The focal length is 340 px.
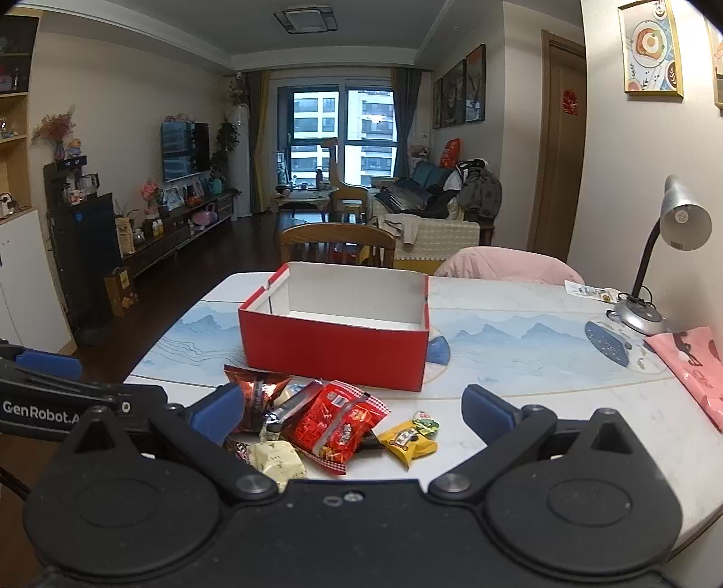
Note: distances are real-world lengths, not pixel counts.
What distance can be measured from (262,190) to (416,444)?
5.16m

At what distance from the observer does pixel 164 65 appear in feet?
8.29

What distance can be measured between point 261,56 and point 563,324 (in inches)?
201.08

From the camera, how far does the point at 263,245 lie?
142.72 inches

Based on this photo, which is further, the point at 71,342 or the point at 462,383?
the point at 71,342

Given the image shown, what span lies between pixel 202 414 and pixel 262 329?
39.8 cm

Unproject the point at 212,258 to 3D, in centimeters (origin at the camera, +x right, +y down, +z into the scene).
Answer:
(-146.2, -49.9, 321.7)

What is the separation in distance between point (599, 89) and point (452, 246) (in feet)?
4.84

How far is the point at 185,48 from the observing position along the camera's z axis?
251.0 cm

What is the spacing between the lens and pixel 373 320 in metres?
0.68

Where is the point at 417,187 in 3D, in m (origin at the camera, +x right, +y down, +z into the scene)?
(0.576, -1.100, 2.944)

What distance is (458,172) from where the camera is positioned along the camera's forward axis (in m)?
2.33

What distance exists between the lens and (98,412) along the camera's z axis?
70mm

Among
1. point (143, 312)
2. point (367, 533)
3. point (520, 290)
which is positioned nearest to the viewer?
point (367, 533)

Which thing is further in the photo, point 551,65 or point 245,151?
point 245,151

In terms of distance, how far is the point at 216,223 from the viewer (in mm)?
4012

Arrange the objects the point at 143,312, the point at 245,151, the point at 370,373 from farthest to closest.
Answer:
the point at 245,151 → the point at 143,312 → the point at 370,373

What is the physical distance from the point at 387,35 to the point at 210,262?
11.812 feet

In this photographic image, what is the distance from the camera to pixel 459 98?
2795 millimetres

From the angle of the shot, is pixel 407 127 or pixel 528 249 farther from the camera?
pixel 407 127

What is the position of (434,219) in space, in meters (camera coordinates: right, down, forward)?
(0.543, -0.600, 2.218)

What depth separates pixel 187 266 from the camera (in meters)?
3.01

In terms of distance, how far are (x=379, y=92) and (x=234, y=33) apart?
243.5 cm
